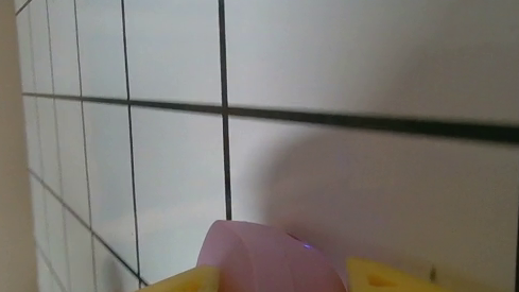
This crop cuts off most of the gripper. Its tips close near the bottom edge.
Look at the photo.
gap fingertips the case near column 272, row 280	1 cm.
